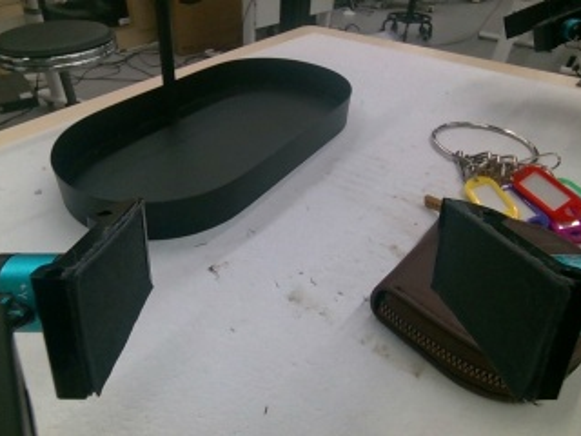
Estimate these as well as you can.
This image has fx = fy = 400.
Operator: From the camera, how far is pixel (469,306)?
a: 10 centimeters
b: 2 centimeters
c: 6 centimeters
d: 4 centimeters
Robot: a: 10 centimeters
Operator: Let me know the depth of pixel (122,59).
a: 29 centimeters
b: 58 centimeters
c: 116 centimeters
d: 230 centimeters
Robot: d: 230 centimeters
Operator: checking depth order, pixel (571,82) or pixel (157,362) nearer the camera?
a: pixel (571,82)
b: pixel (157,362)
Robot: b: pixel (157,362)
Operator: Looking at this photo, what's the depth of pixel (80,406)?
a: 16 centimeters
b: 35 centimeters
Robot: a: 16 centimeters
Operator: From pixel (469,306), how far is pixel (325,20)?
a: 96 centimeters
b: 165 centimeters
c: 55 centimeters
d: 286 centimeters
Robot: d: 286 centimeters
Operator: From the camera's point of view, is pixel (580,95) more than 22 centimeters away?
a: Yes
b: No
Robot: a: Yes
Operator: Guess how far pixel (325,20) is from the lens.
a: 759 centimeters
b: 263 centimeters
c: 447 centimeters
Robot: b: 263 centimeters
